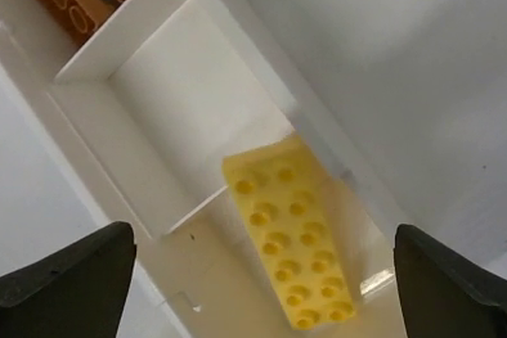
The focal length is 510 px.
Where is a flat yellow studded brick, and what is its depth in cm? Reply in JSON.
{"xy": [290, 240], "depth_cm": 20.8}
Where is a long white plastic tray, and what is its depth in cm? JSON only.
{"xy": [1, 48], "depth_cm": 21.7}
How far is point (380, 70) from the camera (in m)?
0.223
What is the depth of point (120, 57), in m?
0.250
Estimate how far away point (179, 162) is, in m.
0.258
